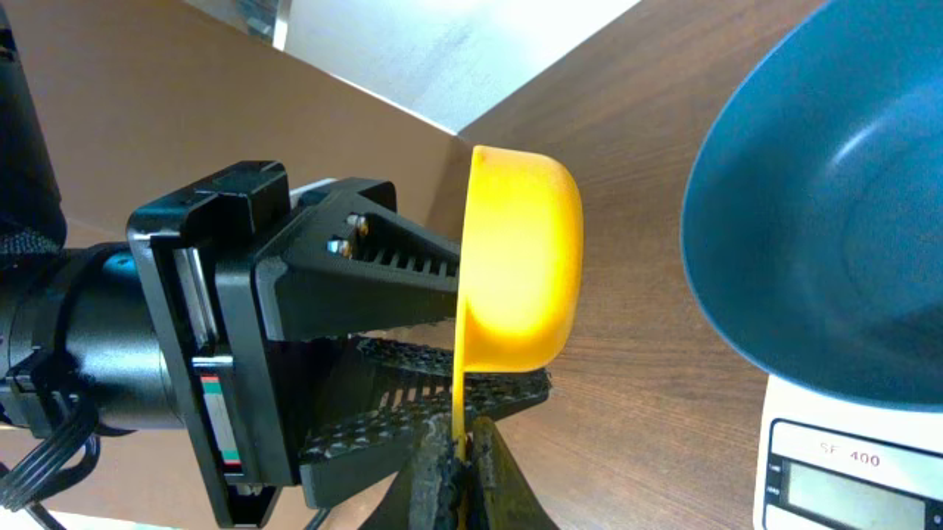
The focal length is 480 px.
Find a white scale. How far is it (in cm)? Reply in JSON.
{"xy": [849, 470], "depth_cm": 20.6}
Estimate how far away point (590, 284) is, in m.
0.44
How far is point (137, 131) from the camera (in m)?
0.76
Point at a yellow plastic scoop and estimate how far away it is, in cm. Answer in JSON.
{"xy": [522, 233], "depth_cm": 9.4}
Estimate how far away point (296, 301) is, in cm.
11.4
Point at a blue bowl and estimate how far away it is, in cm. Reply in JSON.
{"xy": [814, 214], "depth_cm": 23.2}
